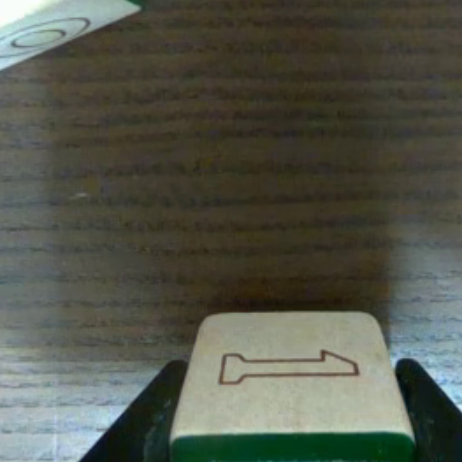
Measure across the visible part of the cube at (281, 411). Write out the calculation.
True size ≈ 2.9 cm
Edge pixels: (176, 411), (406, 411)
Apparent size = 406 - 176 = 230 px
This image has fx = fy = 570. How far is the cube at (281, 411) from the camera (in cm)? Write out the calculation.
Distance from the camera = focal length · true size / apparent size = 570 · 2.9 / 230 = 7.2 cm
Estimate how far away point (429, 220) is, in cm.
10.0
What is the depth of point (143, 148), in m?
0.095
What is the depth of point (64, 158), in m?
0.095
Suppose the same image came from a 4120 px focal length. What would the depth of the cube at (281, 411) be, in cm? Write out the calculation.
Distance from the camera = focal length · true size / apparent size = 4120 · 2.9 / 230 = 51.9 cm
